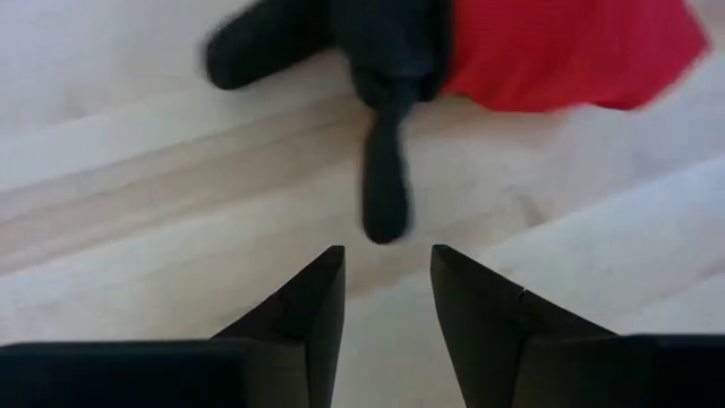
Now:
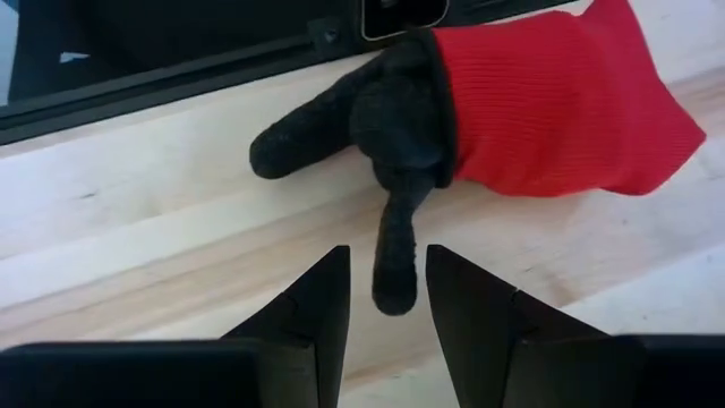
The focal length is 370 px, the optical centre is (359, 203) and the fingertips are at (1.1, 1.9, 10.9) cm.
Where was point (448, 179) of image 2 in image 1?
[433, 92]
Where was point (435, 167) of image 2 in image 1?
[425, 77]
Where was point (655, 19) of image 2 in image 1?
out of view
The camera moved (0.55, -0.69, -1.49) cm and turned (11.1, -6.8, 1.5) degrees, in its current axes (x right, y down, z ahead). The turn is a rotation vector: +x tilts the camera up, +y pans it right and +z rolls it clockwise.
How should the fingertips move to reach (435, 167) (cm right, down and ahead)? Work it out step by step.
Match in image 1: (425, 77)
Lens distortion: small
Corrected for the turn = (425, 77) rotated by (-11.1, 6.8, -1.5) degrees = (465, 148)
Parallax in x = 465 - 435 = 30 px
Pixels from centre = 465 - 359 = 106 px
Depth = (focal length * move right - pixels from centre * move ahead) / parallax = (370 * 0.55 - 106 * (-1.49)) / 30 = (203.5 - (-157.94)) / 30 = 361.44 / 30 = 12.0 cm
Right of the camera = (x - centre x) * depth / focal length = (435 - 359) * 12.0 / 370 = 2.5 cm
Down from the camera = (y - centre y) * depth / focal length = (167 - 203) * 12.0 / 370 = -1.2 cm
Offset = (right, down, depth) - fingertips = (2.5, -1.2, 12.0) - (1.1, 1.9, 10.9) = (1.4, -3.1, 1.1) cm
Between the fingers? no
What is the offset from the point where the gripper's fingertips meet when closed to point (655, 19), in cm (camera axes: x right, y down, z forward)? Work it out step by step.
Match in image 1: out of view, so can't triangulate
Depth by eye ≈ 20.2 cm
Right of the camera ≈ 16.4 cm
Down from the camera ≈ -10.2 cm
Offset = (right, down, depth) - fingertips = (16.4, -10.2, 20.2) - (1.1, 1.9, 10.9) = (15.3, -12.1, 9.3) cm
Between the fingers? no
